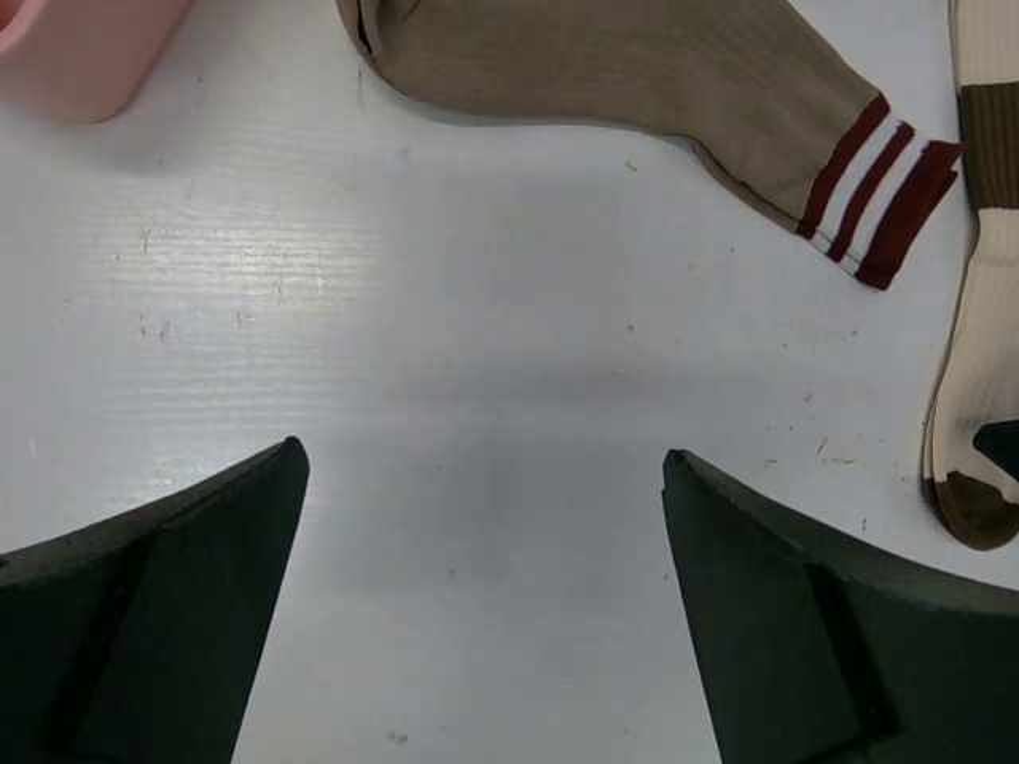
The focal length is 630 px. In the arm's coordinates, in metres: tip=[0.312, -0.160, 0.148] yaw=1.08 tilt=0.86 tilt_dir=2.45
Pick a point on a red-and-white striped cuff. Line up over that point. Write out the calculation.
Red-and-white striped cuff: pixel (886, 175)
Going straight down, the gripper lands at: (427, 410)
Offset right in the picture ~ 0.229 m
Offset up in the picture ~ 0.119 m
Picture right, in the arm's axes = (cos(yaw), sin(yaw)) = (cos(1.08), sin(1.08)) = (0.471, 0.882)
Picture up, in the arm's axes = (-sin(yaw), cos(yaw)) = (-0.882, 0.471)
Move = offset right * picture right + offset up * picture up = 0.229 * (0.471, 0.882) + 0.119 * (-0.882, 0.471) = (0.003, 0.258) m
New position = tip + move = (0.312, -0.160) + (0.003, 0.258) = (0.315, 0.098) m
Length of the move = sqrt(0.003**2 + 0.258**2) = 0.258 m
Lined up already (within 0.02 m)? 0.258 >= 0.02, so no
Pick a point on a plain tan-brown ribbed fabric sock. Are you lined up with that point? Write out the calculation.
Plain tan-brown ribbed fabric sock: pixel (734, 75)
Going straight down, the gripper lands at: (427, 410)
Offset right in the picture ~ 0.141 m
Offset up in the picture ~ 0.158 m
Picture right, in the arm's axes = (cos(yaw), sin(yaw)) = (cos(1.08), sin(1.08)) = (0.471, 0.882)
Picture up, in the arm's axes = (-sin(yaw), cos(yaw)) = (-0.882, 0.471)
Move = offset right * picture right + offset up * picture up = 0.141 * (0.471, 0.882) + 0.158 * (-0.882, 0.471) = (-0.073, 0.199) m
New position = tip + move = (0.312, -0.160) + (-0.073, 0.199) = (0.239, 0.039) m
Length of the move = sqrt((-0.073)**2 + 0.199**2) = 0.212 m
Lined up (within 0.02 m)? 0.212 >= 0.02, so no
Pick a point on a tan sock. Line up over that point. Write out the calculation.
Tan sock: pixel (975, 497)
Going straight down, the gripper lands at: (427, 410)
Offset right in the picture ~ 0.293 m
Offset up in the picture ~ -0.048 m
Picture right, in the arm's axes = (cos(yaw), sin(yaw)) = (cos(1.08), sin(1.08)) = (0.471, 0.882)
Picture up, in the arm's axes = (-sin(yaw), cos(yaw)) = (-0.882, 0.471)
Move = offset right * picture right + offset up * picture up = 0.293 * (0.471, 0.882) + (-0.048) * (-0.882, 0.471) = (0.180, 0.236) m
New position = tip + move = (0.312, -0.160) + (0.180, 0.236) = (0.492, 0.076) m
Length of the move = sqrt(0.180**2 + 0.236**2) = 0.297 m
Lined up already (within 0.02 m)? 0.297 >= 0.02, so no
